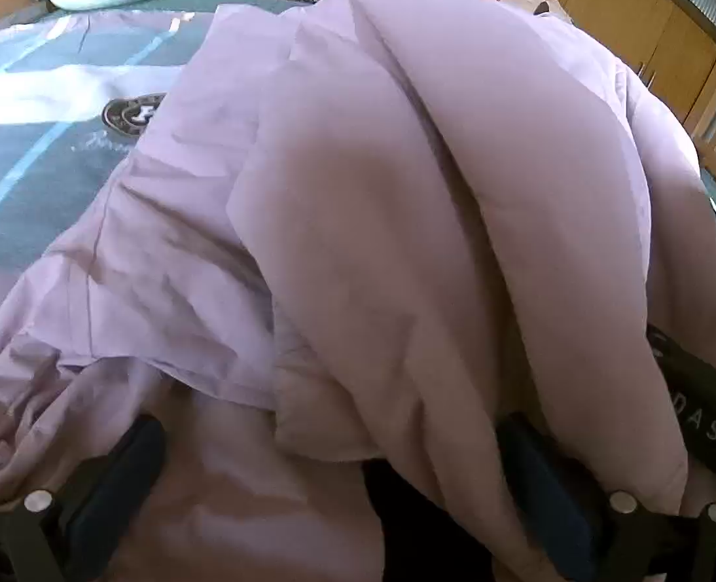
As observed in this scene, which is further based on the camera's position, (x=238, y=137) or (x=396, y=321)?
(x=238, y=137)

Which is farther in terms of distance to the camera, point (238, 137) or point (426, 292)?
point (238, 137)

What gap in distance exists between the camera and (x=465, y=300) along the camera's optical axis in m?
0.100

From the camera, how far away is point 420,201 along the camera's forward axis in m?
0.101

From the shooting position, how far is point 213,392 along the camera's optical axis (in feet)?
0.355

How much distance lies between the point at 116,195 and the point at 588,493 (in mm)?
167

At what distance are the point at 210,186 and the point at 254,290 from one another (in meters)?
0.046

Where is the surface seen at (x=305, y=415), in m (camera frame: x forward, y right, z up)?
(0.099, -0.013, -0.032)

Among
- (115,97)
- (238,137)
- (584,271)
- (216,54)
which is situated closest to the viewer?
(584,271)

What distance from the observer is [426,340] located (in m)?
0.092

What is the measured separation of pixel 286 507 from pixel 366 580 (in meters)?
0.030

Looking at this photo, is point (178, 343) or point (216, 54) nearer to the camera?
point (178, 343)

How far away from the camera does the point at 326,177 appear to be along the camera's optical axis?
10.0 centimetres

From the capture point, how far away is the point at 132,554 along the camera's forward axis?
6.9cm

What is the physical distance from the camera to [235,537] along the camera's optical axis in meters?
0.083

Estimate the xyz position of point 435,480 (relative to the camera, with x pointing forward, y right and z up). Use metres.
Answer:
(0.092, 0.020, -0.047)

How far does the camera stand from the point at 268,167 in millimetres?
103

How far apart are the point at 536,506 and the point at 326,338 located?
0.217 feet

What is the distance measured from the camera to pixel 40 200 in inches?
6.67

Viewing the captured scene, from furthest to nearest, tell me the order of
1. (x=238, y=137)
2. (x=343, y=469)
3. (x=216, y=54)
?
(x=216, y=54) → (x=238, y=137) → (x=343, y=469)

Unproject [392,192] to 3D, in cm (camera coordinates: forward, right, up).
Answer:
(10.1, 0.9, 2.5)

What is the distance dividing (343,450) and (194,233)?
0.078 m

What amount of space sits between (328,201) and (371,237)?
0.014m
